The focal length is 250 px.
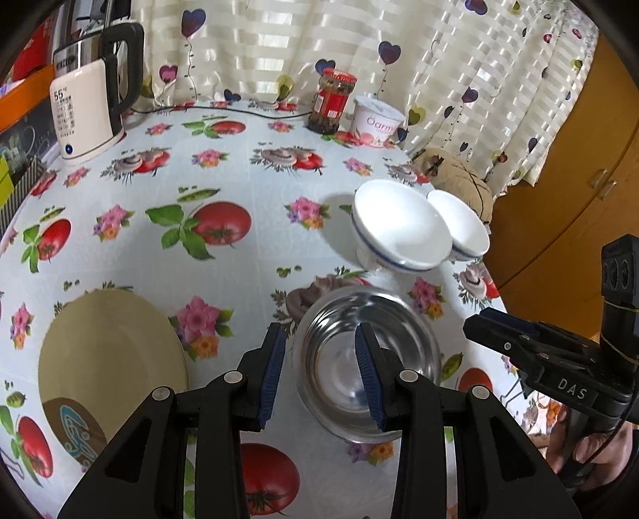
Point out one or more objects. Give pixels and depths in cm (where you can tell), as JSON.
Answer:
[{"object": "yoghurt tub", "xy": [378, 124], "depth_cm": 42.0}, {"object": "steel bowl", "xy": [336, 366], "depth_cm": 20.0}, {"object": "red-lidded jar", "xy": [334, 102], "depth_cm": 38.2}, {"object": "white kettle", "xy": [92, 108]}]

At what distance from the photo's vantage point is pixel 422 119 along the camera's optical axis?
55.8 centimetres

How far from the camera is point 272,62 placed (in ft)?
1.269

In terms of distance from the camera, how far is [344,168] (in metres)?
0.381

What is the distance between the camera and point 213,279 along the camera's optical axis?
0.703 ft

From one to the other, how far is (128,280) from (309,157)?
0.318 metres

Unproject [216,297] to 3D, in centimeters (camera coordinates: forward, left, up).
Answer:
(20.6, 9.1, -2.6)

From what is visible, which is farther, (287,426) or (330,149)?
(330,149)

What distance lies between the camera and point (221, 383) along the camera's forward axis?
7.1 centimetres

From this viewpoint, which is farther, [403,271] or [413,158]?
[413,158]

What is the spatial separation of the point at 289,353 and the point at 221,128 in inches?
15.75

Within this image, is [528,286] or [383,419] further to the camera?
[528,286]

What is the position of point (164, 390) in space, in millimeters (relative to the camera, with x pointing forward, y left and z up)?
(65, 53, -42)

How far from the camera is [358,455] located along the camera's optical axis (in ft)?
0.519

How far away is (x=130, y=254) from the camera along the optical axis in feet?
0.655

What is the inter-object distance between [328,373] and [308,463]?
0.266 ft

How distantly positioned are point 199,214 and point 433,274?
298mm

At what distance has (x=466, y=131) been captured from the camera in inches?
25.58
